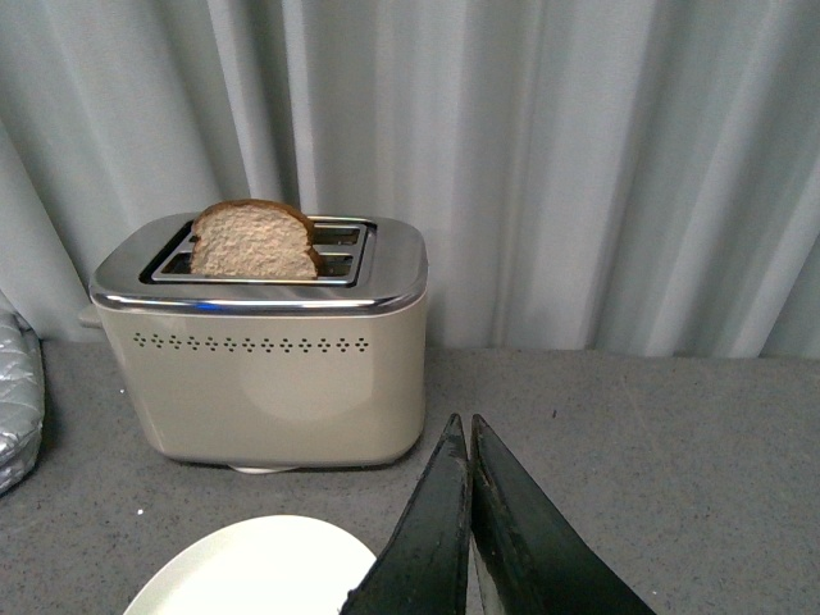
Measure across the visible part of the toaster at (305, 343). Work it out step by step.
Physical size ≈ 23.4 cm
Endpoints: (109, 340), (425, 346)
Size in the image = √((425 - 109)² + (346 - 340)²) = 316 px
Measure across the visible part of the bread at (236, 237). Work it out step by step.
Physical size ≈ 9.0 cm
Endpoints: (194, 236), (311, 241)
Size in the image = √((311 - 194)² + (241 - 236)²) = 117 px
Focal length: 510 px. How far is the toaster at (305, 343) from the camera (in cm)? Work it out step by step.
Distance = focal length × physical size / size in the image = 510 × 23.4 / 316 = 37.8 cm
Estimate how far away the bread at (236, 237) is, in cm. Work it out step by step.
Distance = focal length × physical size / size in the image = 510 × 9.0 / 117 = 39.2 cm
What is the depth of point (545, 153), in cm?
51.7
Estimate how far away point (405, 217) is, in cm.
57.5
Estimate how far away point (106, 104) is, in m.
0.458
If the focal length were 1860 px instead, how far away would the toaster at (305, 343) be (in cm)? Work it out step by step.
Distance = focal length × physical size / size in the image = 1860 × 23.4 / 316 = 137.7 cm
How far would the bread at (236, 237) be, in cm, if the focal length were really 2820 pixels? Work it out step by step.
Distance = focal length × physical size / size in the image = 2820 × 9.0 / 117 = 216.9 cm
